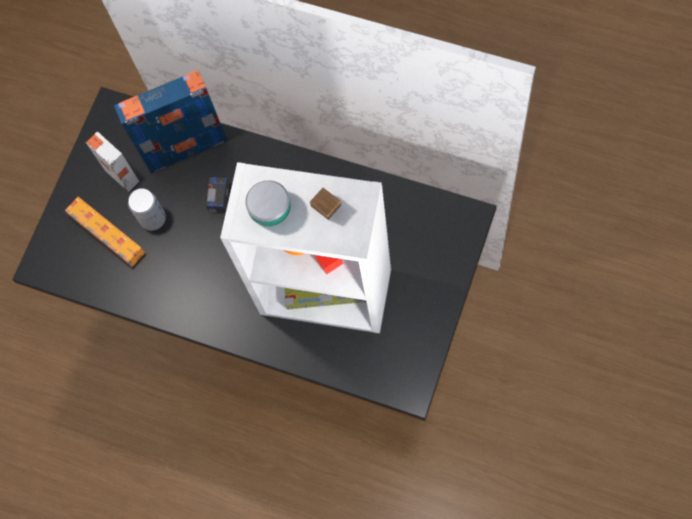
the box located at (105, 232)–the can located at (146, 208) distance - 0.15 metres.
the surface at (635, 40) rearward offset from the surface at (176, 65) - 0.88 metres.
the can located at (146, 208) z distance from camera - 2.69 metres.
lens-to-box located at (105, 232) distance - 2.77 metres.
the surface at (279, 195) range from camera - 2.19 metres.
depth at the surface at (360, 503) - 3.49 metres.
